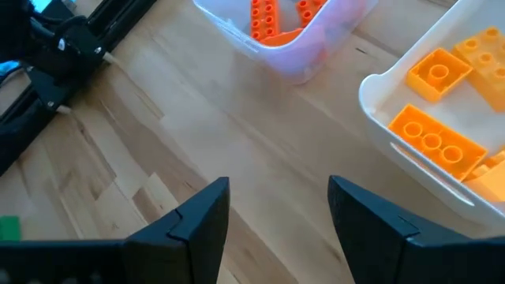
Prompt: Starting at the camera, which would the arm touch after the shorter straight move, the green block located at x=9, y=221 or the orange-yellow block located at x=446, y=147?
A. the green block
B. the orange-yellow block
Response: B

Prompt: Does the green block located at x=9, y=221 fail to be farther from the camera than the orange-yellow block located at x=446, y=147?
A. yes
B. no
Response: B

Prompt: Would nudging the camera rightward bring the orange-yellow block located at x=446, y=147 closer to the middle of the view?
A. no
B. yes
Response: B

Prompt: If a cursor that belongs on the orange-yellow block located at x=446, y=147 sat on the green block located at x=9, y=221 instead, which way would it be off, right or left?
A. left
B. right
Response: A

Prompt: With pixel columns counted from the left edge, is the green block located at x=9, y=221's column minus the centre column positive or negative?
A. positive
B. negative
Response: B

